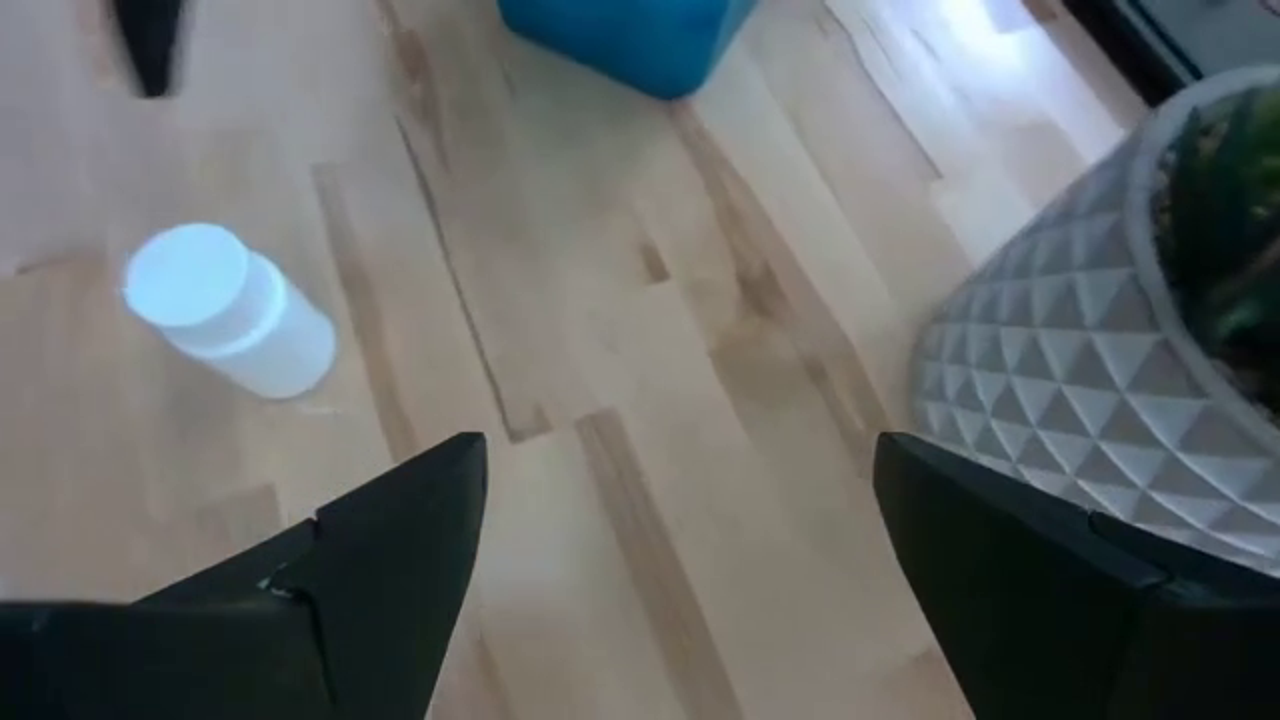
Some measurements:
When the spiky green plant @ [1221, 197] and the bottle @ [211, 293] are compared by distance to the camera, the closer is the spiky green plant.
